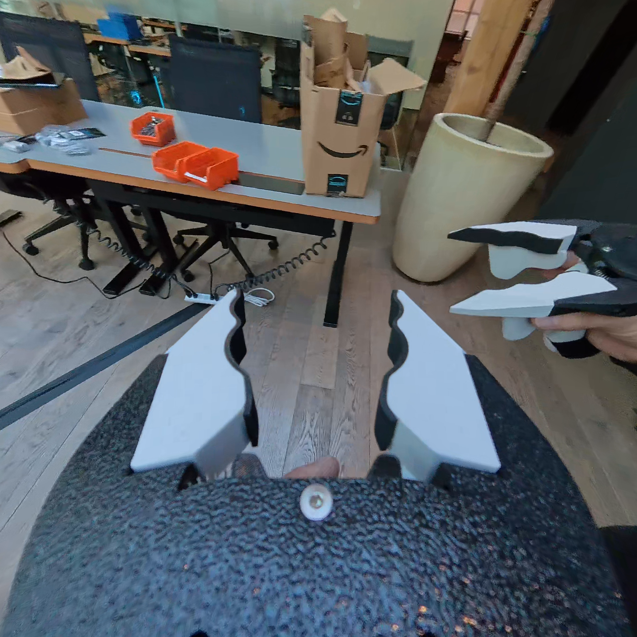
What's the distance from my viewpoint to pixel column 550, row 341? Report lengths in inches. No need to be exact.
10
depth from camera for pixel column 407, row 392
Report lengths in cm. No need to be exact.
8
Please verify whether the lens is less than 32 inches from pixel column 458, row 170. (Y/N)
N
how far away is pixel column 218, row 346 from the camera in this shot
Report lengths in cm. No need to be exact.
9
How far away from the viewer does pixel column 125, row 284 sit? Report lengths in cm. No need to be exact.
153
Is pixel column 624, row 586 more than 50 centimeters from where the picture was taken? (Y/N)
N
